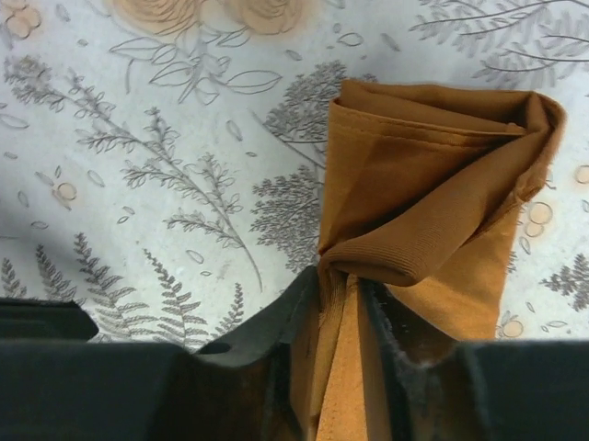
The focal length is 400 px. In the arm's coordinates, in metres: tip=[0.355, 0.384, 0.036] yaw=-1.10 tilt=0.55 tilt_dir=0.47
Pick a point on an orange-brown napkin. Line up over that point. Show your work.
Orange-brown napkin: pixel (440, 151)
Where the gripper would land: (338, 244)
Error right in the picture ≈ 0.039 m
Error up in the picture ≈ 0.043 m
Picture right, in the arm's axes = (cos(yaw), sin(yaw)) = (cos(-1.10), sin(-1.10)) = (0.454, -0.891)
Picture up, in the arm's axes = (-sin(yaw), cos(yaw)) = (0.891, 0.454)
Move = error right × picture right + error up × picture up = 0.039 × (0.454, -0.891) + 0.043 × (0.891, 0.454) = (0.056, -0.015) m
New position = tip + move = (0.355, 0.384) + (0.056, -0.015) = (0.411, 0.369) m
Length of the move = √(0.056² + (-0.015)²) = 0.058 m
Lined up before the move (within 0.02 m)? 0.058 ≥ 0.02, so no
